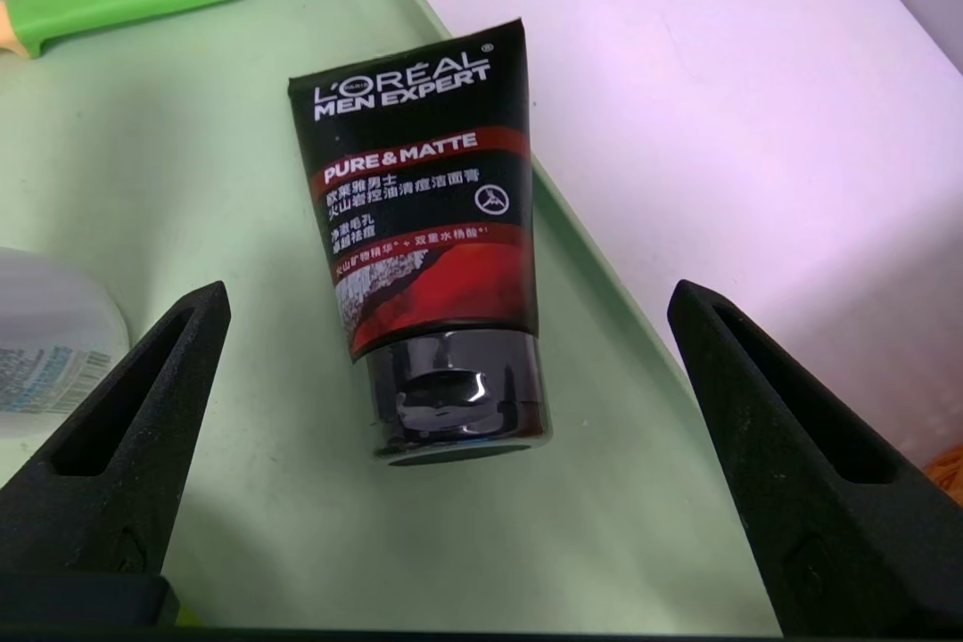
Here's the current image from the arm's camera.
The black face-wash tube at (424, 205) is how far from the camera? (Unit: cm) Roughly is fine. 15 cm
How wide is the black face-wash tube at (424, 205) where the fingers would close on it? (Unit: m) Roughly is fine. 0.05 m
